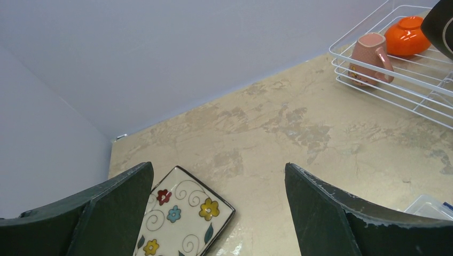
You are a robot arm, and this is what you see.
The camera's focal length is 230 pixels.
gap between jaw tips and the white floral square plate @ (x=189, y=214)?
About 40.8 centimeters.
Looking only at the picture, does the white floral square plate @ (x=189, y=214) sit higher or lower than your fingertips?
Lower.
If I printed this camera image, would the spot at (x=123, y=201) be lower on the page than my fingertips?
Yes.
